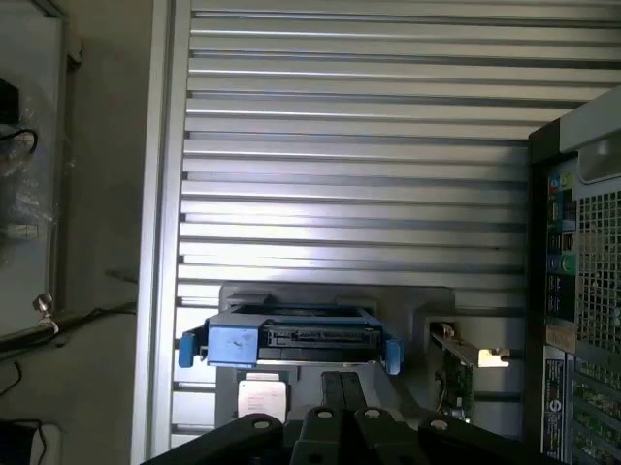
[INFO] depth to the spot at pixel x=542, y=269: 34 centimetres
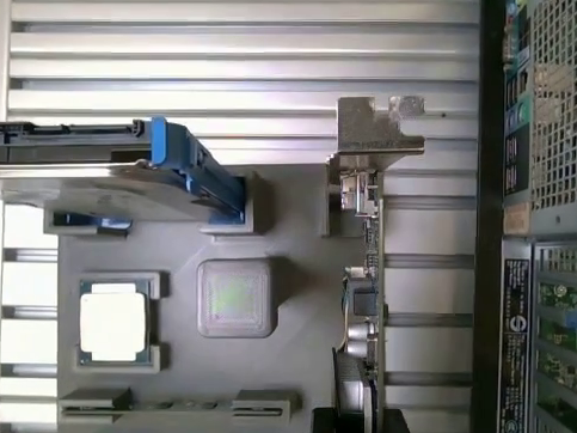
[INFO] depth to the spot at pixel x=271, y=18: 33 centimetres
